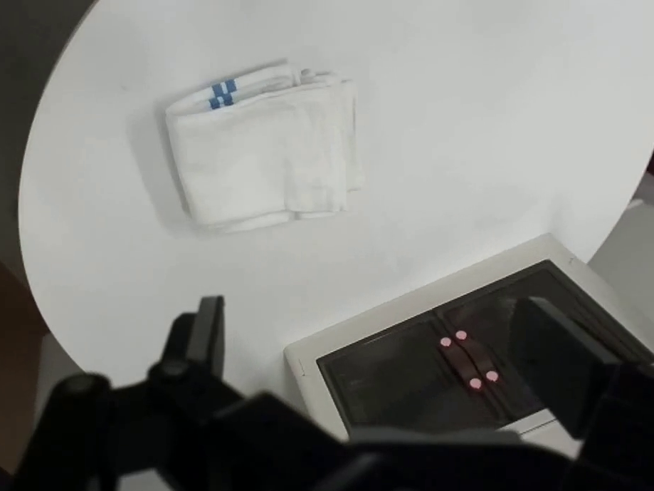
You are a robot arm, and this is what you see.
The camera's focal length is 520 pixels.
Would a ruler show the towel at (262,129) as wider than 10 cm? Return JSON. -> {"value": true}
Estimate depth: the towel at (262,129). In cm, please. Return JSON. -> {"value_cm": 52.4}
